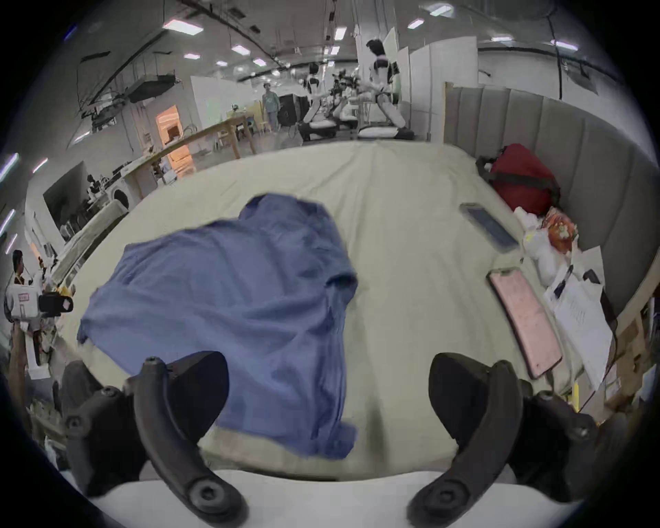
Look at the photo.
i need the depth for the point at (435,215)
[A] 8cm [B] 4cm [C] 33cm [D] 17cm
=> C
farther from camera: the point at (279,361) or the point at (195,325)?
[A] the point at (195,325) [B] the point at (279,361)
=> A
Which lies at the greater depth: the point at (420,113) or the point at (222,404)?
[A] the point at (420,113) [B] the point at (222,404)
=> A
